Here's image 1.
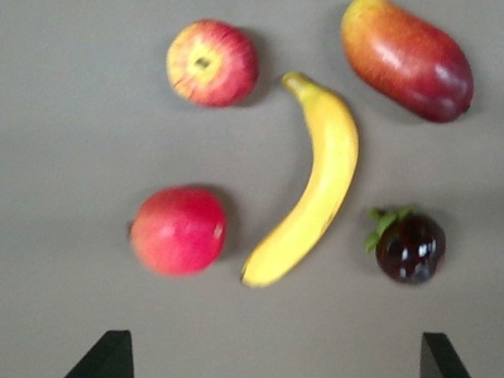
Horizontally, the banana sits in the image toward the right.
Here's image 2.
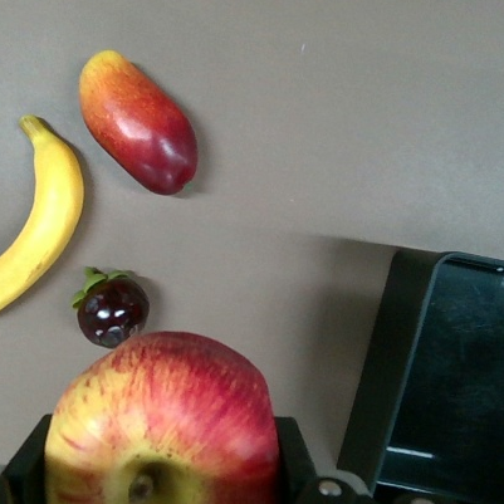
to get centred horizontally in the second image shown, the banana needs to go right.
